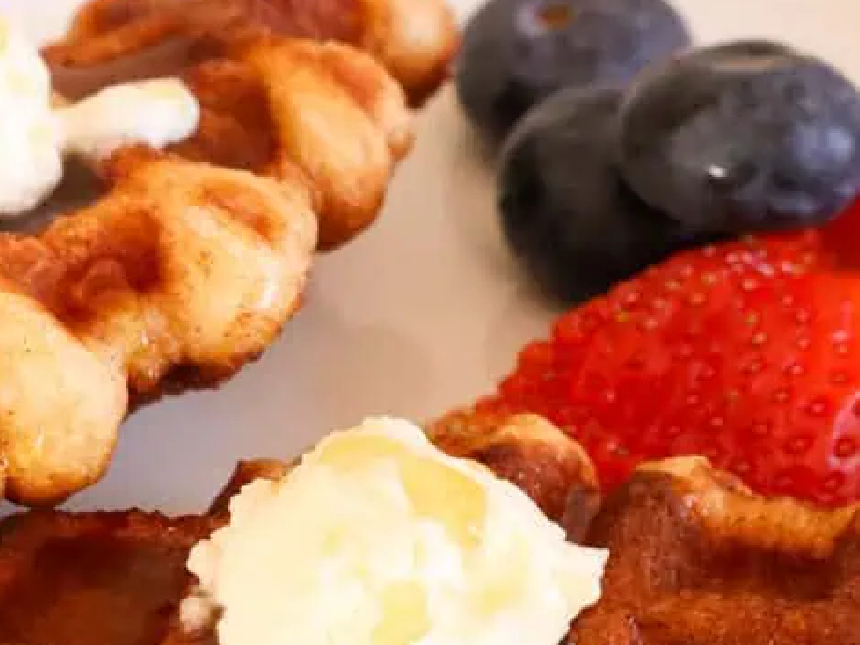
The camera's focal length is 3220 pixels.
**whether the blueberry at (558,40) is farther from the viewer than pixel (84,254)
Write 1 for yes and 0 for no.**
1

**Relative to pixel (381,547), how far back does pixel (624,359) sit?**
0.045 m.

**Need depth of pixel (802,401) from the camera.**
0.220 m.

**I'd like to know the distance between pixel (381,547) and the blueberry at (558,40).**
0.089 m.

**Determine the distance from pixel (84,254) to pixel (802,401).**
0.051 m.

